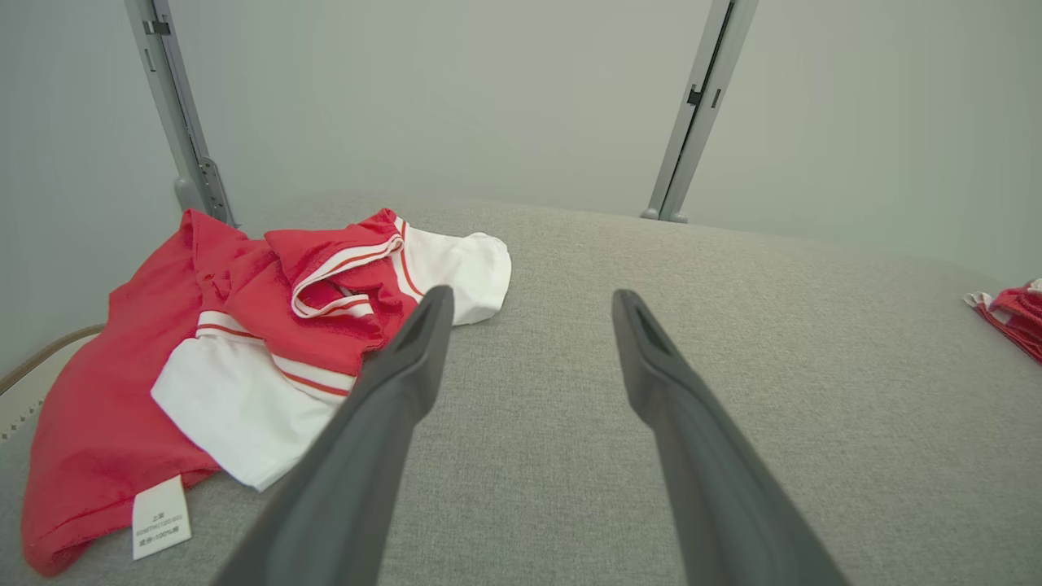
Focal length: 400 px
Could you tell me whether the white label would fit into a gap 4 cm wide?
yep
Tell me the distance from the viewpoint to the garment at 247,324. Measure in cm. Tell me briefly.
I'd estimate 24.9 cm.
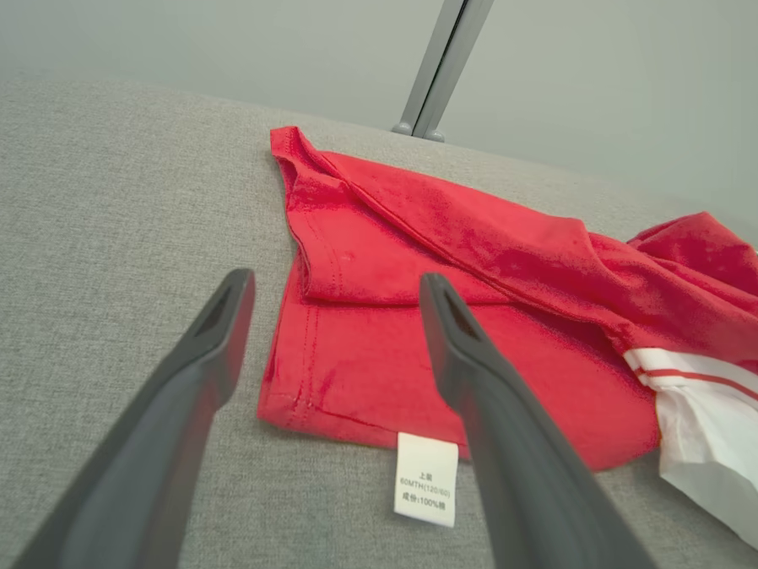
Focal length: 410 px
Tell me the distance from the viewpoint to the white label. Measure in cm. Tell me briefly.
I'd estimate 16.8 cm.
